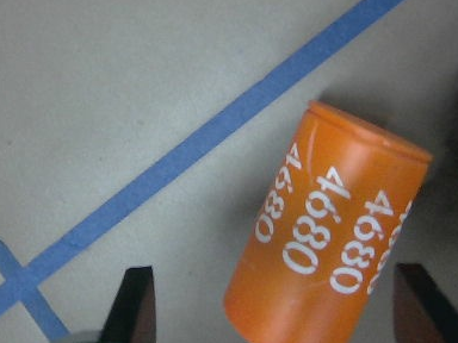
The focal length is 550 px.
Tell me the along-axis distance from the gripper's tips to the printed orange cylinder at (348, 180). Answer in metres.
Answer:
0.017 metres forward.
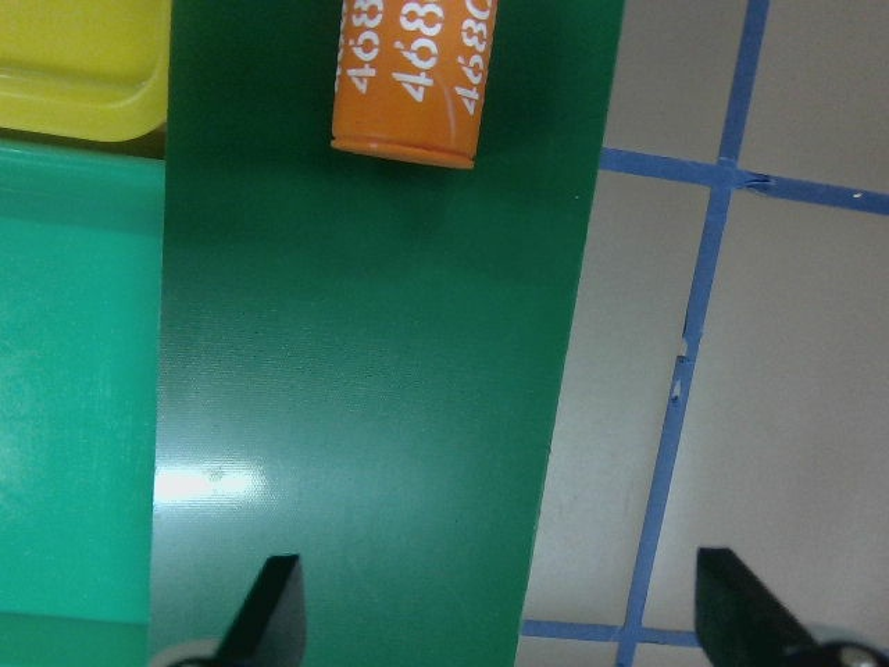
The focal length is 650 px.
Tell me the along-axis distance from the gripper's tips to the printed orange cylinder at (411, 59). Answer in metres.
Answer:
0.032 metres forward.
